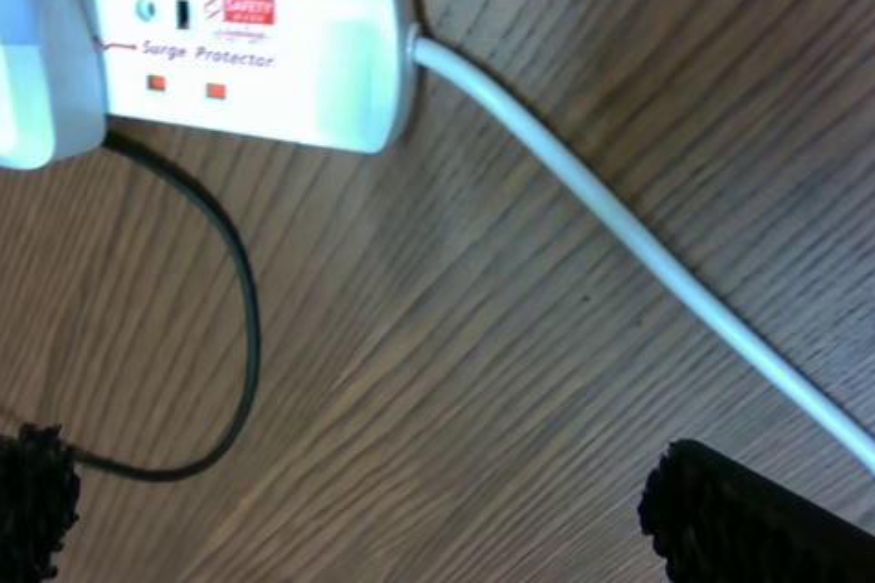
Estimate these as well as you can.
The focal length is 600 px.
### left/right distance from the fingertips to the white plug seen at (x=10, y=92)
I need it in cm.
left 10.7 cm

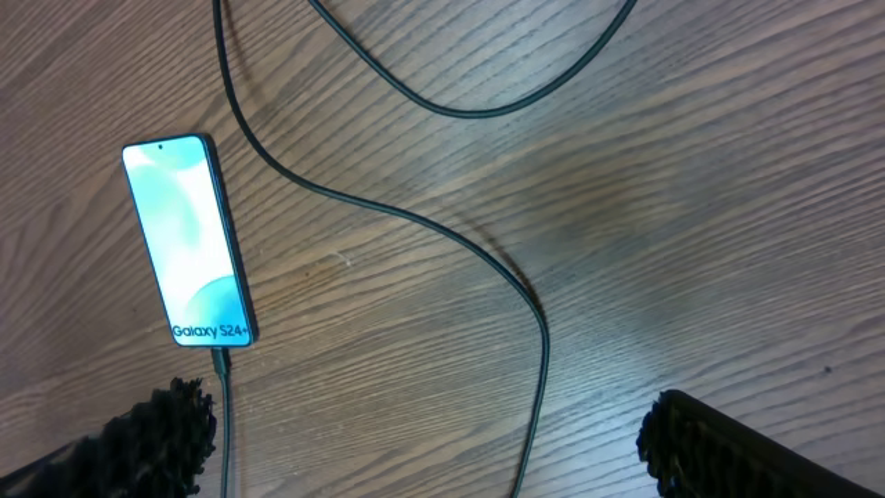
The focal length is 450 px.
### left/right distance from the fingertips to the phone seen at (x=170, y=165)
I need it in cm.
left 18.8 cm

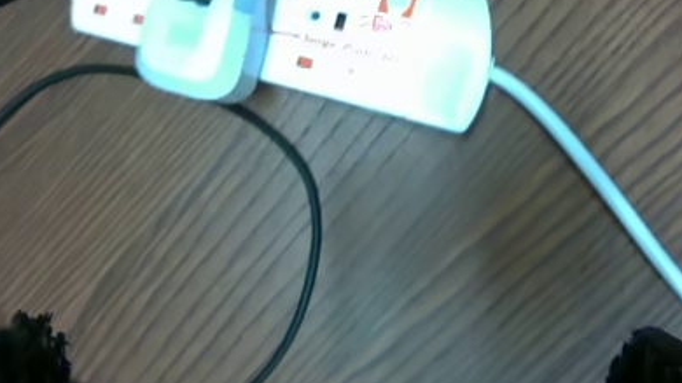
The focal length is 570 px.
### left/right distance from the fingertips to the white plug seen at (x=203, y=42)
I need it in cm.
left 6.2 cm

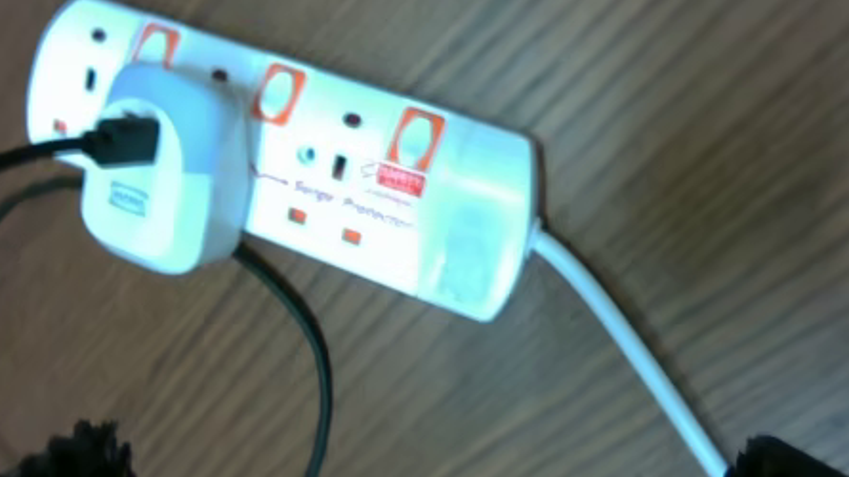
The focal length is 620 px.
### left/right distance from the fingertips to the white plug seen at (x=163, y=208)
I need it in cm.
left 9.1 cm

